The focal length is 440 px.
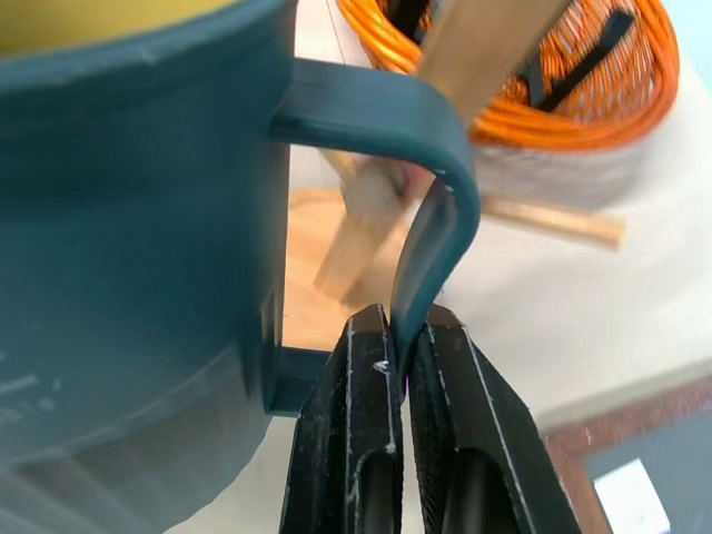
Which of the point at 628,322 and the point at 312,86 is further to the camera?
the point at 628,322

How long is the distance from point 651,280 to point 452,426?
295mm

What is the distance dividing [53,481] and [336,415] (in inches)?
1.99

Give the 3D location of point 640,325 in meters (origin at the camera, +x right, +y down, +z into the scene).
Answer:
(0.182, 0.037, 0.273)

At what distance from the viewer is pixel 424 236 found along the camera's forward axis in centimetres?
7.4

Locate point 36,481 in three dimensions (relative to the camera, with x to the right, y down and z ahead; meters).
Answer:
(-0.052, 0.035, 0.071)

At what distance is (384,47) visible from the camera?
22.3 cm

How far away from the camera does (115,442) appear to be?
0.073 meters

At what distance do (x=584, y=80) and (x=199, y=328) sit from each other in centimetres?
22.7

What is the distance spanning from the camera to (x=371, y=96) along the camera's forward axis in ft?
0.203

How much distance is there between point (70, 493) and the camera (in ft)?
0.252

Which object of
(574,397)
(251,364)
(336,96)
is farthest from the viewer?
(574,397)

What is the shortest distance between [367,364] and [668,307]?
0.971ft

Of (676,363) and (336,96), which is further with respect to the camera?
(676,363)

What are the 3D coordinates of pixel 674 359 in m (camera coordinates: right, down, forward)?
(0.199, 0.057, 0.266)

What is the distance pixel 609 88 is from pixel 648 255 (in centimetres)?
11.5

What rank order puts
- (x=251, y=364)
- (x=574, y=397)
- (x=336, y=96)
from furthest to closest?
(x=574, y=397) → (x=251, y=364) → (x=336, y=96)

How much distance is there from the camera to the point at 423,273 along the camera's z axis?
7.3cm

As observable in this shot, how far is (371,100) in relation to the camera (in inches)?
2.41

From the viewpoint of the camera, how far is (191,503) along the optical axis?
0.110m

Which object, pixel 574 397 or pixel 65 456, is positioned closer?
pixel 65 456

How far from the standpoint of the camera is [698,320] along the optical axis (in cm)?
28.4
